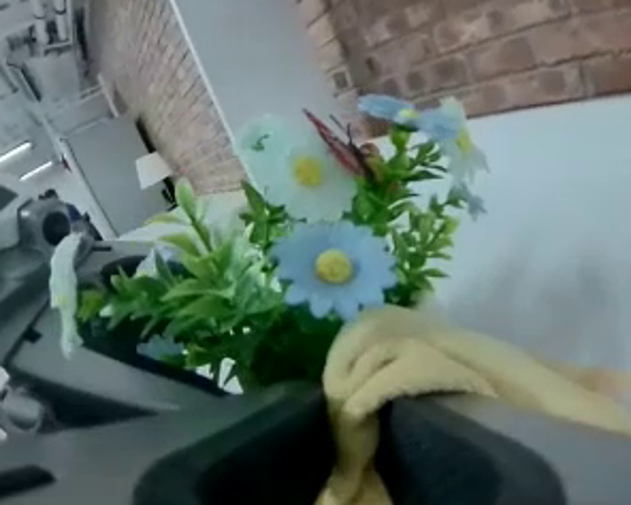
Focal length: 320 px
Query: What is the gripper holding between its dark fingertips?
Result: A yellow cloth
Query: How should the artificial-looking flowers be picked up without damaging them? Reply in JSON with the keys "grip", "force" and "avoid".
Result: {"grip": "hold the bunch low down, by the stems", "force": "gentle", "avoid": "pulling on the petals or leaves"}
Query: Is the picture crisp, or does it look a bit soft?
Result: A bit soft and blurry
Query: Give me the range from the camera to the yellow cloth at (x=395, y=369). (in centimeters) Return JSON.
Result: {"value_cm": 9.9}
